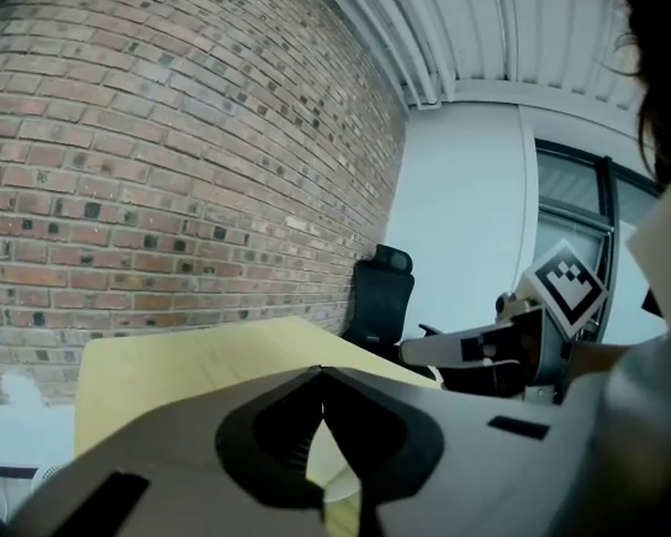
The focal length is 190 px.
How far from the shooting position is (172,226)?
437mm

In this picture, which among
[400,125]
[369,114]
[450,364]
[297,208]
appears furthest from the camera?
[400,125]

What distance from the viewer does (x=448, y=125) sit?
1436 millimetres

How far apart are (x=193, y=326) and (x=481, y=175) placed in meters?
2.16

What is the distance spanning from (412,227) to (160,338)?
176.8 cm

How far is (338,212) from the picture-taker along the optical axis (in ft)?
3.52

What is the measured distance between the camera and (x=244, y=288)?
0.69m

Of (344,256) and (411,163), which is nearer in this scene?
(344,256)

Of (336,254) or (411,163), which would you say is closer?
(336,254)

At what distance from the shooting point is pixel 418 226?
1.57 metres

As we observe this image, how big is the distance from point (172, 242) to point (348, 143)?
1.03m

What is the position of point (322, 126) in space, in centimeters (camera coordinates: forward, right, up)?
(80.7, -5.5, 71.6)

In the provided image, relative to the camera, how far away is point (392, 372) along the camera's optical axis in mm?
444

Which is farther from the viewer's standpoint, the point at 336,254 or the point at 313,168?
the point at 336,254

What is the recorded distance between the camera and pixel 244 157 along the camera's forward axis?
56.5 cm

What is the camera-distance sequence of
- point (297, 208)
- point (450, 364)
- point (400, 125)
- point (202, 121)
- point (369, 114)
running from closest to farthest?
point (450, 364) < point (202, 121) < point (297, 208) < point (369, 114) < point (400, 125)

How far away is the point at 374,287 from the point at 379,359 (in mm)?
877

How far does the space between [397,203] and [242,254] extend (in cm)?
150.3

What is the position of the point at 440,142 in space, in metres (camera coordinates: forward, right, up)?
(1.477, 1.022, 1.201)

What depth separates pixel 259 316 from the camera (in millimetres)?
786

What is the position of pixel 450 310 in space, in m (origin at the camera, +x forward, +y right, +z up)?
(1.379, 0.943, -0.336)

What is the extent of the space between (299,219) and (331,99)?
2.266ft

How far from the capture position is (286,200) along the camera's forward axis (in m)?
0.76
